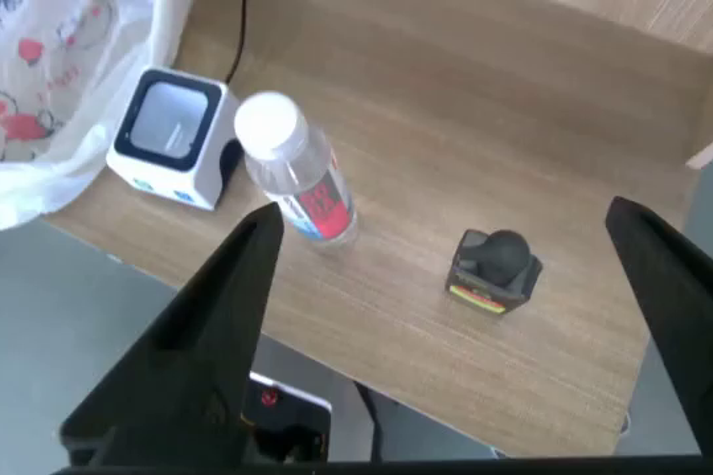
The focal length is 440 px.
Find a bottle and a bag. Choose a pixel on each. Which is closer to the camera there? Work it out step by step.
Bottle: pixel (291, 160), depth: about 25.5 cm
Bag: pixel (73, 48), depth: about 50.9 cm
Compare the depths: 25.5 < 50.9
Answer: bottle
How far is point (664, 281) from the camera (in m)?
0.097
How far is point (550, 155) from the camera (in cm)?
46.2
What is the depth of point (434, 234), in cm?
43.7
